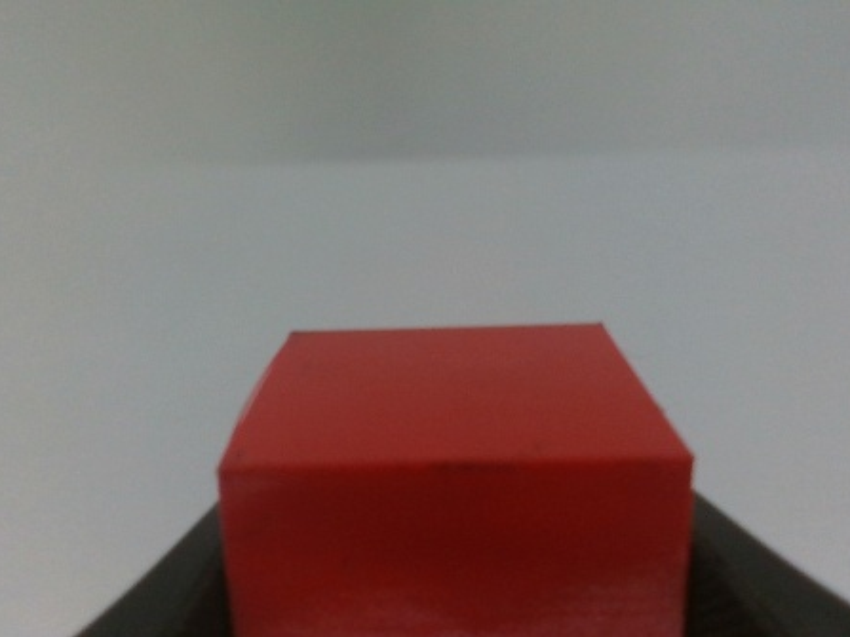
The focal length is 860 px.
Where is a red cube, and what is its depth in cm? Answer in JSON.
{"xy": [459, 497], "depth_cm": 9.3}
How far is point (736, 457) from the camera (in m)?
0.219
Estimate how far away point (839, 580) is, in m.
0.226
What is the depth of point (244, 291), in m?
0.213
